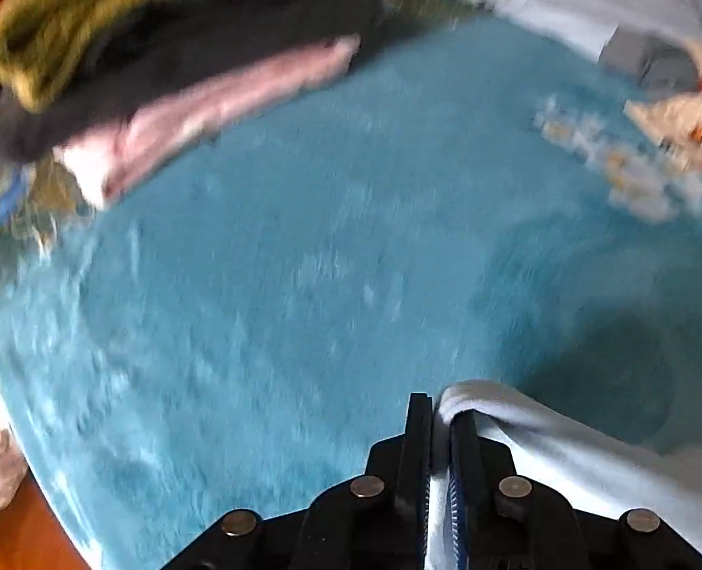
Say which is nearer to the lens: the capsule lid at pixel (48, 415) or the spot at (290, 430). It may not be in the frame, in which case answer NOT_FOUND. NOT_FOUND
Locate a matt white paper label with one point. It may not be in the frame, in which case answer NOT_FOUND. NOT_FOUND
